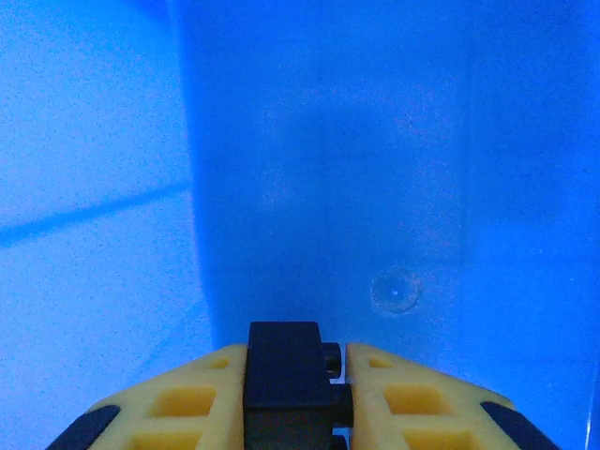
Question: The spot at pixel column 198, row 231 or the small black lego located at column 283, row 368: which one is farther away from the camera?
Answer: spot at pixel column 198, row 231

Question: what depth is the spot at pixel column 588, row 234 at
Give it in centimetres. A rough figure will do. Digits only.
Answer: 11

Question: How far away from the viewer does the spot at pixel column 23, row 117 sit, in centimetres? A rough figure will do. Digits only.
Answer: 12

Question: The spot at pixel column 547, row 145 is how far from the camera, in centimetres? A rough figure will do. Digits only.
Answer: 10

